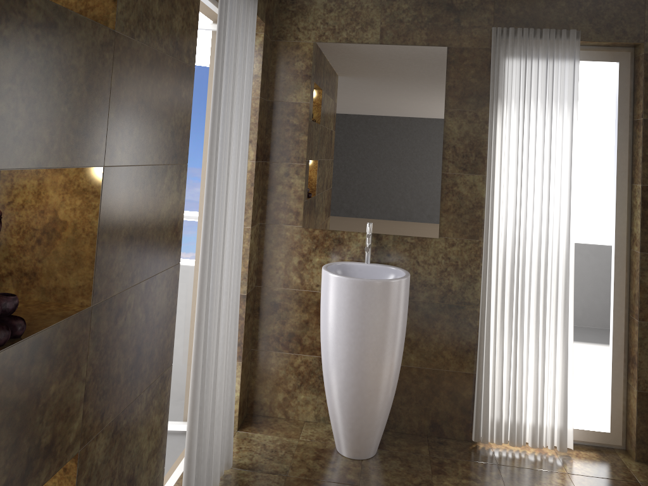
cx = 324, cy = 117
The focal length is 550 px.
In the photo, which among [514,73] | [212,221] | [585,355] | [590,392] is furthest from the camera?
[585,355]

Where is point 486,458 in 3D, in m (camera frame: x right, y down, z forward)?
(0.83, 1.73, 2.78)

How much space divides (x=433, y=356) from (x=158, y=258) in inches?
73.4

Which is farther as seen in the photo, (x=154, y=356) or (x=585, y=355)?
(x=585, y=355)

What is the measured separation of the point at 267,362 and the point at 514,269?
58.0 inches

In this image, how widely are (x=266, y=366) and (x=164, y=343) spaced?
4.60 ft

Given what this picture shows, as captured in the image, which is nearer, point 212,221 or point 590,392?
point 212,221

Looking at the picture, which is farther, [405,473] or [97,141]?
[405,473]

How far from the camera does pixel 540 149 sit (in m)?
2.97

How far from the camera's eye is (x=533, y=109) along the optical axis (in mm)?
3005

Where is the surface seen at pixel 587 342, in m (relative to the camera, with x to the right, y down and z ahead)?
(2.33, 1.99, 4.84)

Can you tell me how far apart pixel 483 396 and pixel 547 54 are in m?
1.87

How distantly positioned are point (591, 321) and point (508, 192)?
126 inches

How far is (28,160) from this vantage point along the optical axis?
1.13 m

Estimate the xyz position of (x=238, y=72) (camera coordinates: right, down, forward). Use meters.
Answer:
(-0.39, -0.20, 2.48)

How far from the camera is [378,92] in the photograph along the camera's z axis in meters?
3.13

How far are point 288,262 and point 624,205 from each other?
190 centimetres

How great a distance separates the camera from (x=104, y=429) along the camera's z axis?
1495 mm

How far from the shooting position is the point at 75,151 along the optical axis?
4.23ft

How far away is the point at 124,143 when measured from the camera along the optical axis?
1522 mm

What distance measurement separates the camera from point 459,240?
9.92 feet

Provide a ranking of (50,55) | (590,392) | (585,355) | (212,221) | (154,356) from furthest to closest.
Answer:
(585,355), (590,392), (212,221), (154,356), (50,55)

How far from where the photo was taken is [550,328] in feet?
9.59
